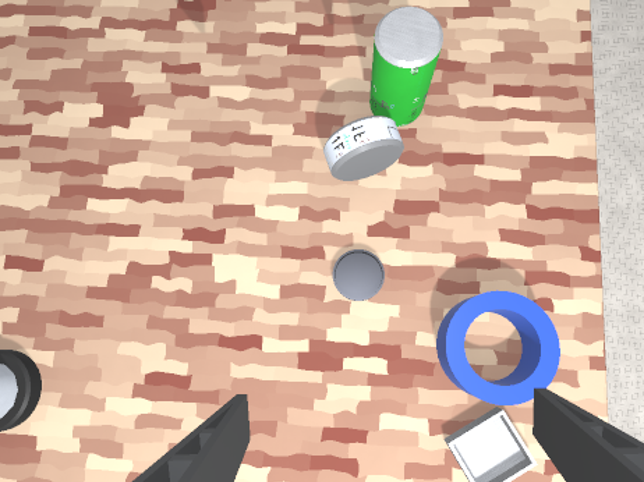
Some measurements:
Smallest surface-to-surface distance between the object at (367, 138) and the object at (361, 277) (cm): 8.1
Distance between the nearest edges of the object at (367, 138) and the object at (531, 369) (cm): 17.4
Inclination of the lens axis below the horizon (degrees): 76
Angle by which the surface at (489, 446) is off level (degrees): 0
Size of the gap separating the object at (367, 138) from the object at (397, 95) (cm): 2.0
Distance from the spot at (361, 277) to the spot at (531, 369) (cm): 20.0
